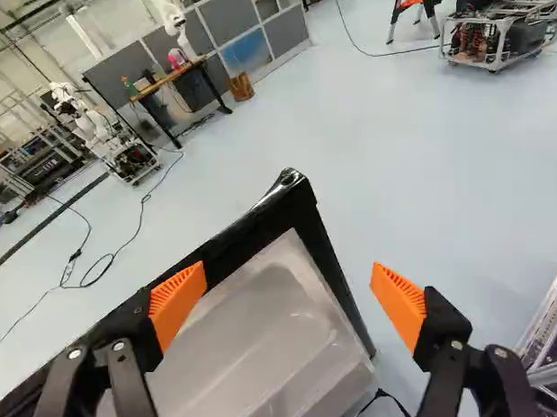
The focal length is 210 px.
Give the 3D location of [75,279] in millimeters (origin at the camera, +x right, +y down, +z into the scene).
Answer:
(-1737, 615, 1863)

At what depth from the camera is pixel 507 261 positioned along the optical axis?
0.742 metres

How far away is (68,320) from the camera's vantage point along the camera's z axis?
60.29 inches

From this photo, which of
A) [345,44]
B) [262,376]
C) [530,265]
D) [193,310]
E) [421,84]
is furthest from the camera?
[345,44]

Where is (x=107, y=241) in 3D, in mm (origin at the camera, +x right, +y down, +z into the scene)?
(-1613, 316, 2086)

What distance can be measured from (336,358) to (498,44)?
86.89 inches

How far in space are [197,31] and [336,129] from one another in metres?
2.610

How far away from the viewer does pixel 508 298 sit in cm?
66.7

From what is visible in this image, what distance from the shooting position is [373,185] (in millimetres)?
1255

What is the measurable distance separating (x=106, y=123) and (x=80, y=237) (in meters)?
1.266

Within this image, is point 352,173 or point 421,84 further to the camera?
point 421,84

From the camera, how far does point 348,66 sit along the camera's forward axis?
2.670m

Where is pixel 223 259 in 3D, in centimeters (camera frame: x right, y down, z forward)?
(-4.6, 4.4, 18.4)

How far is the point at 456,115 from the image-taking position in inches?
54.46

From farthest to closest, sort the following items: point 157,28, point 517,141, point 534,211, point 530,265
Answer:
point 157,28 → point 517,141 → point 534,211 → point 530,265

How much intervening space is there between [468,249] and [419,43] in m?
2.622

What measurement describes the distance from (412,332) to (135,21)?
5.247 metres

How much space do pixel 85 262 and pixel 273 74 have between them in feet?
11.977

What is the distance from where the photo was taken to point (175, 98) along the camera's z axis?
3.209m

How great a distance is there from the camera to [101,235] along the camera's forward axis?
221.5 centimetres

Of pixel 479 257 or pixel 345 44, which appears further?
pixel 345 44

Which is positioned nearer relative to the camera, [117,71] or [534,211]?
[534,211]

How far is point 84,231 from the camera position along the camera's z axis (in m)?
2.450
